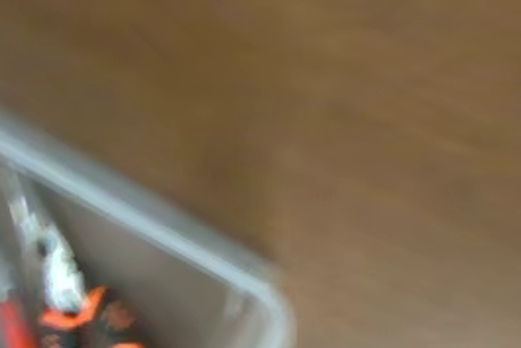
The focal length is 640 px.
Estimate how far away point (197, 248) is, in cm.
33.6
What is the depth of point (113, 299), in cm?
33.3
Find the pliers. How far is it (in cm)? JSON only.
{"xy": [81, 307], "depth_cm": 32.6}
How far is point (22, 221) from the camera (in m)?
0.326
